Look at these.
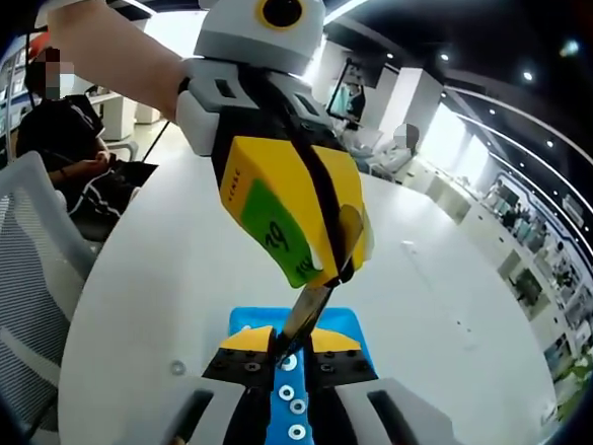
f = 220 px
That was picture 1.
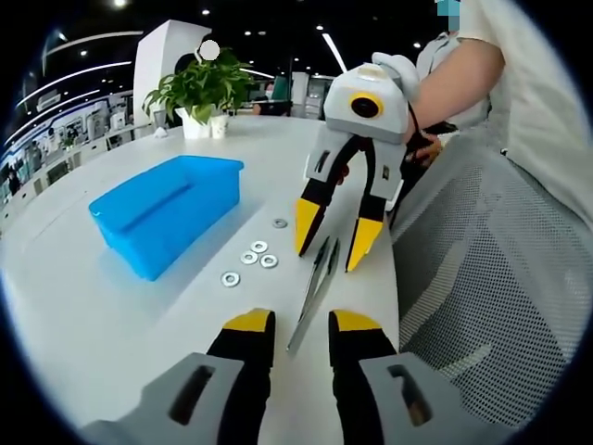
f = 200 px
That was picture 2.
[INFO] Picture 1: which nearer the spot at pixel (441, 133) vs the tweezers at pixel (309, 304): the tweezers at pixel (309, 304)
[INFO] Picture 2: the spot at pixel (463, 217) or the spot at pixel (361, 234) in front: the spot at pixel (361, 234)
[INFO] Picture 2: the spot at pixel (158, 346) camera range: 0.08 m
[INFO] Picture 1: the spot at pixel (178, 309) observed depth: 0.19 m
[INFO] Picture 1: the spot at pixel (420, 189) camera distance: 2.74 m
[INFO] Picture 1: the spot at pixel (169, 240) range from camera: 0.26 m
